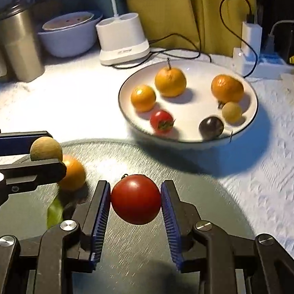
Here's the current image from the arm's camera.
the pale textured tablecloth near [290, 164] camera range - 18 centimeters
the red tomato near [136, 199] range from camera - 11 centimeters
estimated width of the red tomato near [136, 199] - 3 centimeters
